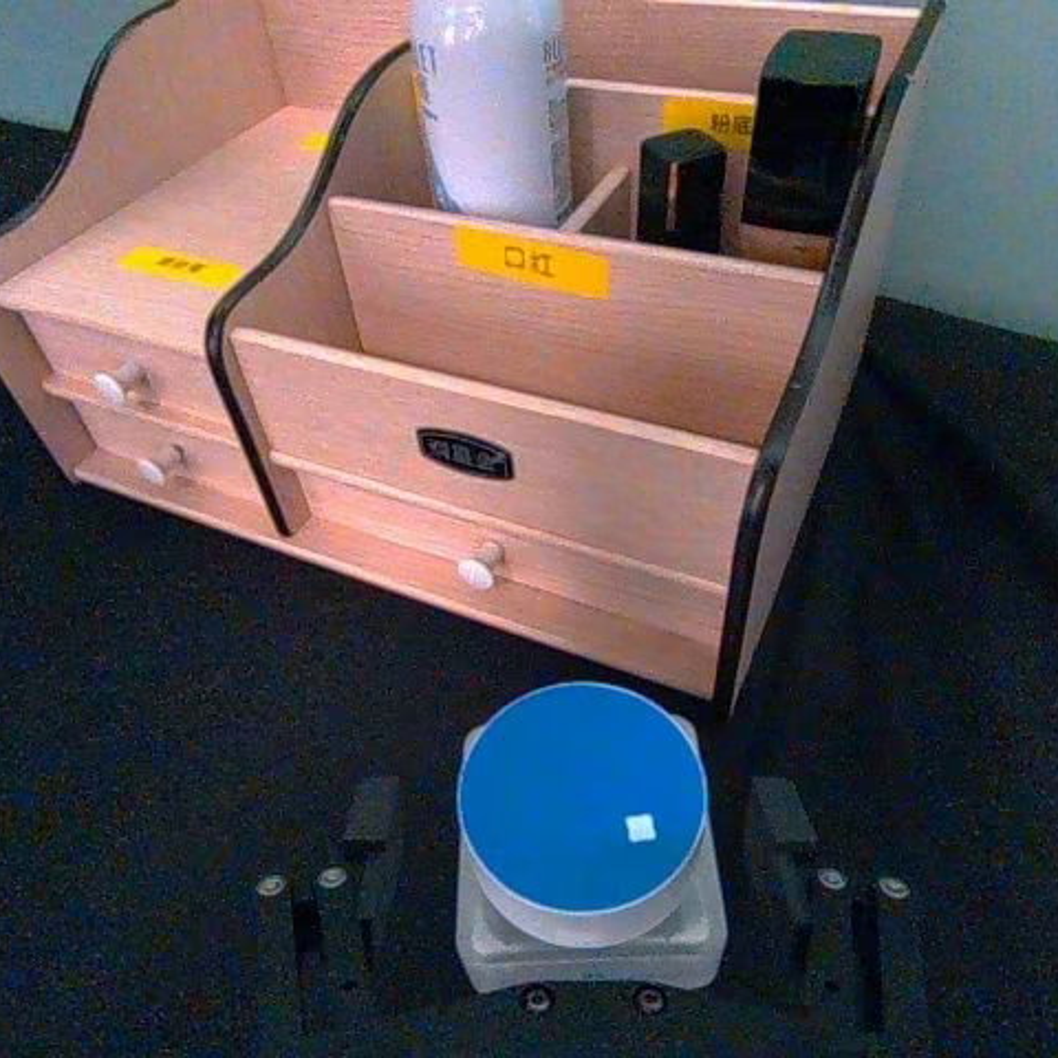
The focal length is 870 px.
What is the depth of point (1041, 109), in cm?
32.8
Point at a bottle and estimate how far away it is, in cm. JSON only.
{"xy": [492, 78], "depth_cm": 24.0}
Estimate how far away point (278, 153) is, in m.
0.362
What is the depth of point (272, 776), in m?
0.255
